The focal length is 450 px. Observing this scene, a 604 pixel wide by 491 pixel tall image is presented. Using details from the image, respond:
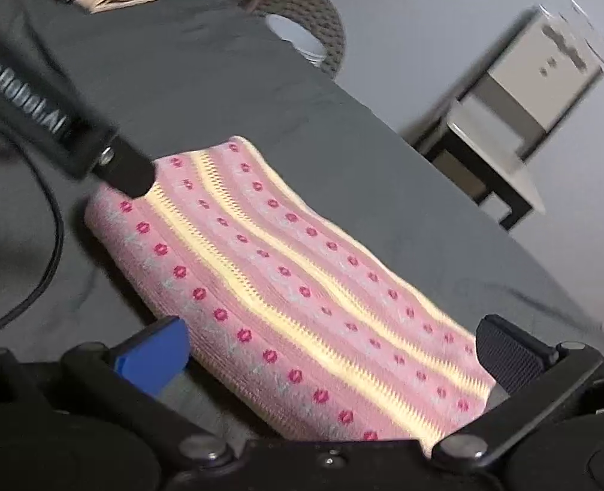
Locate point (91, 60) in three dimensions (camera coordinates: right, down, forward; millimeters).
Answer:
(-218, -183, 393)

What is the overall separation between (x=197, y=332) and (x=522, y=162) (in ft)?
5.360

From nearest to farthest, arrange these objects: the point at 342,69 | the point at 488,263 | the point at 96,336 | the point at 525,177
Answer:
the point at 96,336 < the point at 488,263 < the point at 525,177 < the point at 342,69

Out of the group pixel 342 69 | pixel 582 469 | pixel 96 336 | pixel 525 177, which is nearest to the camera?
pixel 582 469

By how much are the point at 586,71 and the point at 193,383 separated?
1.715 metres

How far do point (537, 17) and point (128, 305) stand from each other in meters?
1.648

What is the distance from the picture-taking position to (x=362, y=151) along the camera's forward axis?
0.585m

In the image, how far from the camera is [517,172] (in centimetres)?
136.4

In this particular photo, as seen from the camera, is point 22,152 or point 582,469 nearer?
point 582,469

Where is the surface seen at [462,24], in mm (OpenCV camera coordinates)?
(595, -830, 1459)

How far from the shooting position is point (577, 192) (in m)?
1.593

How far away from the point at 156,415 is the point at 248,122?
444 millimetres

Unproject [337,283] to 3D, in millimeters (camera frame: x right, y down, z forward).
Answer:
(21, 23, 270)

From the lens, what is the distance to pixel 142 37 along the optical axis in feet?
1.526

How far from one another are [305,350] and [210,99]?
33.7 centimetres

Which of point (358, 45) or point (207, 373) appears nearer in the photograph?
point (207, 373)

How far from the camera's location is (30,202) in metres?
0.255

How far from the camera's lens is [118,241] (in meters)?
0.246

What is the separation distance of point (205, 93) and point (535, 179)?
1.577 meters

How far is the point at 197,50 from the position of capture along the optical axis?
51.7 cm

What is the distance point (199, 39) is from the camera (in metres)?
0.538

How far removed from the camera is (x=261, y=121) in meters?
0.495

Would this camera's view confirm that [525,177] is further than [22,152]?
Yes
